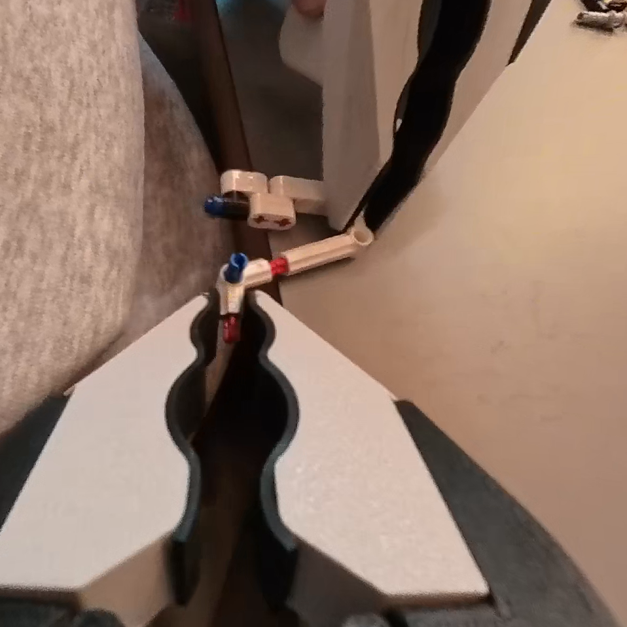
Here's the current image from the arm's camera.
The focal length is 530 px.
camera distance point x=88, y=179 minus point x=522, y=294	-7 centimetres
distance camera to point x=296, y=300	16 centimetres
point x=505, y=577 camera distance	7 centimetres
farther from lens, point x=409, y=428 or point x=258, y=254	point x=258, y=254
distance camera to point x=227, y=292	15 centimetres
